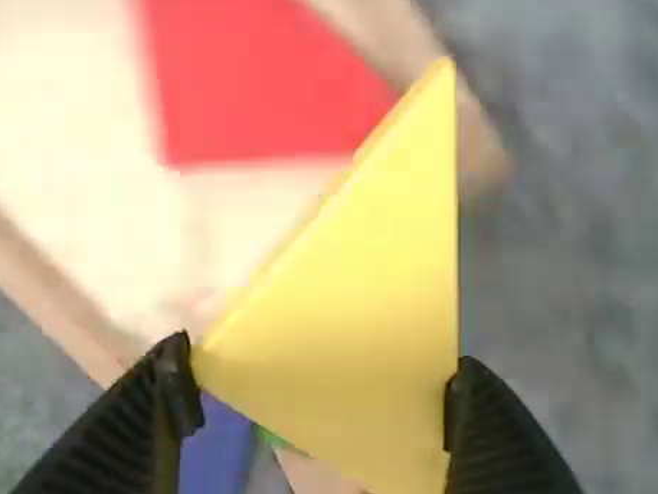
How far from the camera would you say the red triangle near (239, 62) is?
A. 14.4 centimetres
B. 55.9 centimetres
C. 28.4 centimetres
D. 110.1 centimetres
A
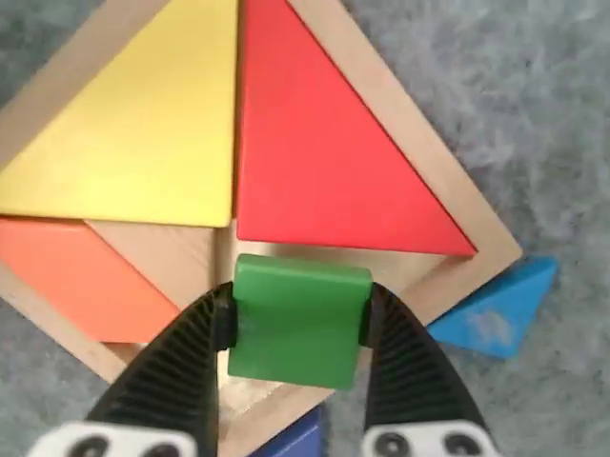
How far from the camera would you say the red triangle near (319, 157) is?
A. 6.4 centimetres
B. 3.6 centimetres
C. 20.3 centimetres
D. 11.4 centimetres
D
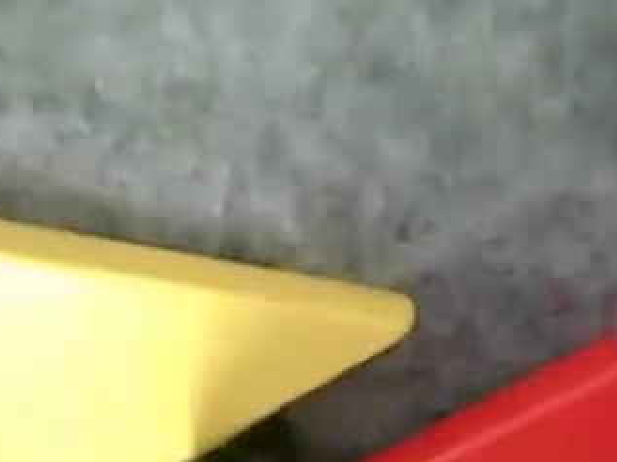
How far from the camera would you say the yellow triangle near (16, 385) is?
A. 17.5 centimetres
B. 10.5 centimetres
B
